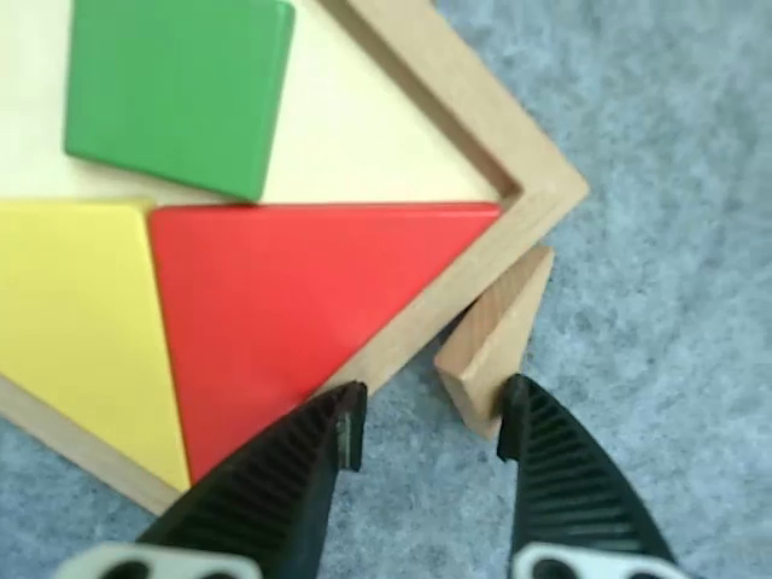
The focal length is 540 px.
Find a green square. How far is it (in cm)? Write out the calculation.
Location: (181, 91)
Edge pixels: (68, 82), (279, 102)
Apparent span = sqrt((279 - 68)^2 + (102 - 82)^2) = 212 px
True span ≈ 3.6 cm
Distance from the camera = focal length * true span / apparent span = 540 * 3.6 / 212 = 9.2 cm
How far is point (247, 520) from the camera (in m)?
0.08
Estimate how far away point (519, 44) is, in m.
0.10
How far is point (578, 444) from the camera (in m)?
0.10
